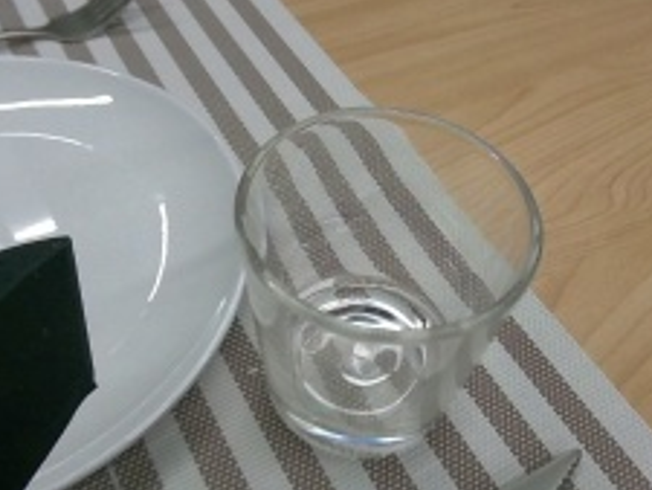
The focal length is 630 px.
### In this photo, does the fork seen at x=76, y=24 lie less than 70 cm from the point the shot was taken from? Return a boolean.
true

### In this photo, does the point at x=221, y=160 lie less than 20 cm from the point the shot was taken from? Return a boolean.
false

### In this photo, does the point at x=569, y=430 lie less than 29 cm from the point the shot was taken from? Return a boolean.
true

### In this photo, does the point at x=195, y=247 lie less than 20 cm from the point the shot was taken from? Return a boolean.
false

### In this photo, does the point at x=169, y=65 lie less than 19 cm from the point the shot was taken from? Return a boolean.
false

